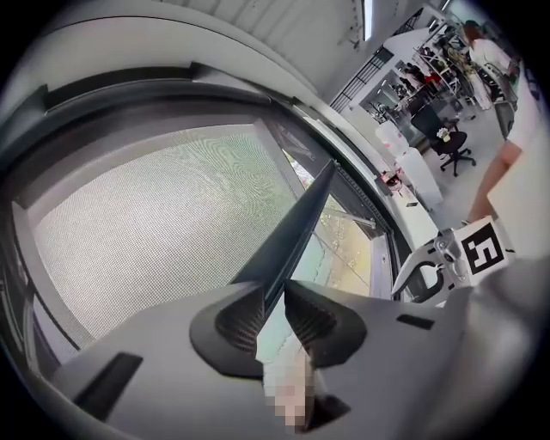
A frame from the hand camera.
> Where in the image can you see the glowing blind?
column 155, row 224
